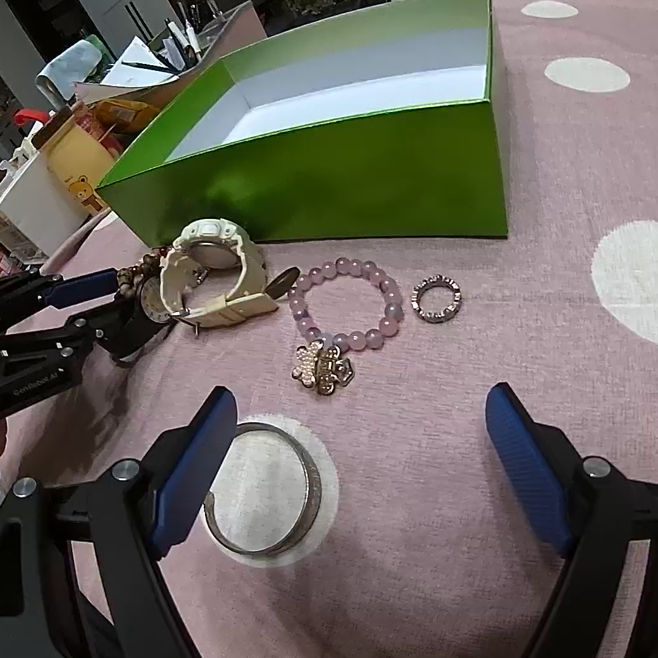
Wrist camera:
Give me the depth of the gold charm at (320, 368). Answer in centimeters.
Roughly 15.8 cm.
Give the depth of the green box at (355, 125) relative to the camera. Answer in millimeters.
Roughly 146 mm.
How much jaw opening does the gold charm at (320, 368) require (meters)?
Roughly 0.026 m.
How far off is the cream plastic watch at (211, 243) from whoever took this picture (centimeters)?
Roughly 20.5 cm.
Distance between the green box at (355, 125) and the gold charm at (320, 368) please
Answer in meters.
Roughly 0.100 m.
